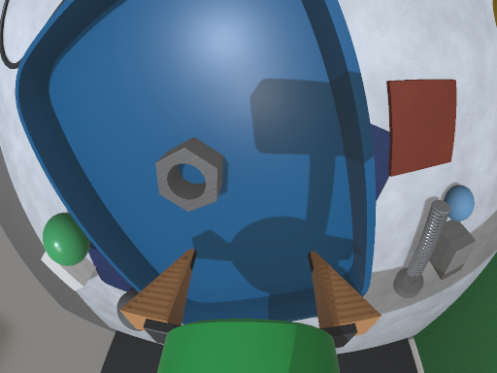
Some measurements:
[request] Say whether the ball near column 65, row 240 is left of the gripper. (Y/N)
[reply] Y
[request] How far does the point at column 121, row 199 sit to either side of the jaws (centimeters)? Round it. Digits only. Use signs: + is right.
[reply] -11
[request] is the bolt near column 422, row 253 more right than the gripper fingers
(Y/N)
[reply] Y
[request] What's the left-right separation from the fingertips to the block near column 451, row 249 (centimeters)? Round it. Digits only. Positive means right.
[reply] +20
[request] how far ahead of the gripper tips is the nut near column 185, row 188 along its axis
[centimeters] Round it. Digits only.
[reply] 2
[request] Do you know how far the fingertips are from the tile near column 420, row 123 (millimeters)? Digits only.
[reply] 152
